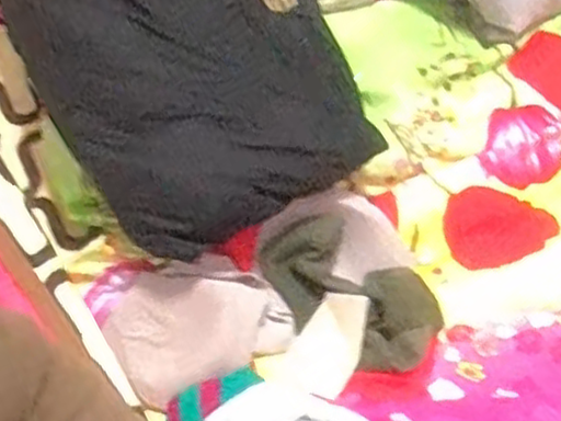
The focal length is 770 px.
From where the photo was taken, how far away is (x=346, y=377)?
2.523ft

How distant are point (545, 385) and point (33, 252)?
574 mm

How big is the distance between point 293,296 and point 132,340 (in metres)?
0.190

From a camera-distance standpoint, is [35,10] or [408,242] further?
[35,10]

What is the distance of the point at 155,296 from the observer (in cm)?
87.6

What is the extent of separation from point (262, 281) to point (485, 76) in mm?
430

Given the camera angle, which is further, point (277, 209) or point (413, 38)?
point (413, 38)

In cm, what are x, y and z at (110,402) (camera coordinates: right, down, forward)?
(-7.5, 8.4, 33.8)

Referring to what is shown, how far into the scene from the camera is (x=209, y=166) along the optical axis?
0.840 m

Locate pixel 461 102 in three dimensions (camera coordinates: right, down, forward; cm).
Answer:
(24.2, -14.4, 103.1)

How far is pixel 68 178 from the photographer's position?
0.980 metres

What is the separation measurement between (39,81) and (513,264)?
658mm

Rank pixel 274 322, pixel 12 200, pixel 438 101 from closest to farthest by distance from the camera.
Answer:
1. pixel 274 322
2. pixel 12 200
3. pixel 438 101

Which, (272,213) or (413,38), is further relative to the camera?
(413,38)

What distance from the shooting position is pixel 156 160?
0.854 metres

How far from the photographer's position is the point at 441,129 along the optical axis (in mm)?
1008

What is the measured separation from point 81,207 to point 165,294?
0.179 metres

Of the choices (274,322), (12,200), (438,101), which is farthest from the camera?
(438,101)

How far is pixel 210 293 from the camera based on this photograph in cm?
85.7

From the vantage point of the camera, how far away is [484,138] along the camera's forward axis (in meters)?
1.016

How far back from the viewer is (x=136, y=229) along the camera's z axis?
0.878 m

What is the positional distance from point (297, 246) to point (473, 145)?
29.5 centimetres

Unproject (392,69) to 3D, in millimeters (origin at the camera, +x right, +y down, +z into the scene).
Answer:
(152, -191, 1049)
